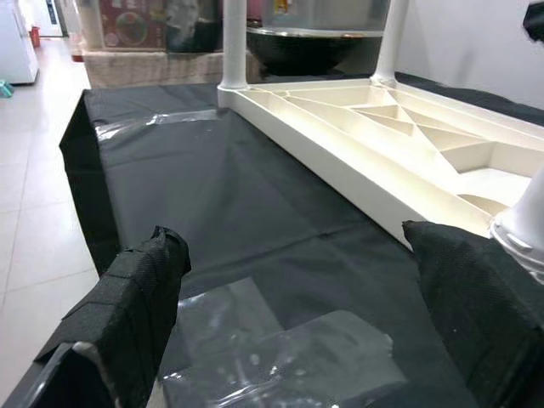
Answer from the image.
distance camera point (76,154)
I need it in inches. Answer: 28.1 in
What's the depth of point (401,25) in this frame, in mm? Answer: 684 mm
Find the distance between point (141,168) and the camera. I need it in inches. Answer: 15.3 in
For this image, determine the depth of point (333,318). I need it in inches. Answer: 9.0 in
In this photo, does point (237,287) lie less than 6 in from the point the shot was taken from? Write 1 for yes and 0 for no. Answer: 0
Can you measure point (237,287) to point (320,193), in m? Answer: 0.157 m
